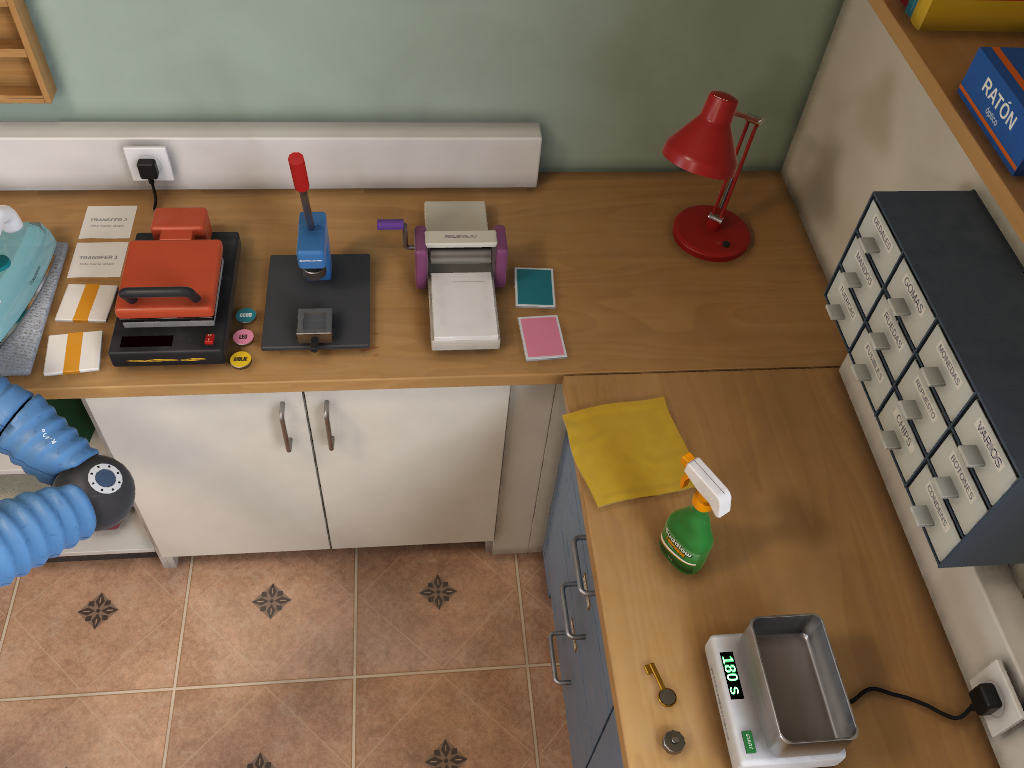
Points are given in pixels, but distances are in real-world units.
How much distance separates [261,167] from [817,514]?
4.308 feet

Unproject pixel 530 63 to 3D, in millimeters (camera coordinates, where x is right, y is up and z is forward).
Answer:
(38, 658, 1869)

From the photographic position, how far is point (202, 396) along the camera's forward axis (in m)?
1.716

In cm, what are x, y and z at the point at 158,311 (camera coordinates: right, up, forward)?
(-63.0, 12.9, 162.1)

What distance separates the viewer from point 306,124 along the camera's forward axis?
1918 millimetres

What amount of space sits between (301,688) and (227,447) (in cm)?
62.6

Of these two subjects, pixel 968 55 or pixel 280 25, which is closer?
pixel 968 55

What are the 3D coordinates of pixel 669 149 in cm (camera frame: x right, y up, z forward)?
(27.3, 40.6, 157.7)

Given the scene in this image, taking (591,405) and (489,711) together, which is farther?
(489,711)

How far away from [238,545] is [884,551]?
142.8 centimetres

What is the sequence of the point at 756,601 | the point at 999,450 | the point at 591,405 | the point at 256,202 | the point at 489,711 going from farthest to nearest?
the point at 489,711
the point at 256,202
the point at 591,405
the point at 756,601
the point at 999,450

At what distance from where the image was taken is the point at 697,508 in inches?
53.34

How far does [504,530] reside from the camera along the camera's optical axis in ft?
7.365

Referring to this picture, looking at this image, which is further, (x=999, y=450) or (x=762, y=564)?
(x=762, y=564)

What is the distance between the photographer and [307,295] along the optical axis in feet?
5.822

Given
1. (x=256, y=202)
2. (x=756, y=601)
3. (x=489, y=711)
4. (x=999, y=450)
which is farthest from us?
(x=489, y=711)

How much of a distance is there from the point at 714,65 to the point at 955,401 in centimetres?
100.1

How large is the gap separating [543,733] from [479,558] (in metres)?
0.462

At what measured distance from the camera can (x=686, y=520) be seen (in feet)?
4.569

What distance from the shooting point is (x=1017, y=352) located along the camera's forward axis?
47.57 inches

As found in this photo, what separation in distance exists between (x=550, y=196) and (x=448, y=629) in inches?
41.54

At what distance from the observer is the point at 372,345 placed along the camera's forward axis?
1.727 m

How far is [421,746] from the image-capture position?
6.656ft
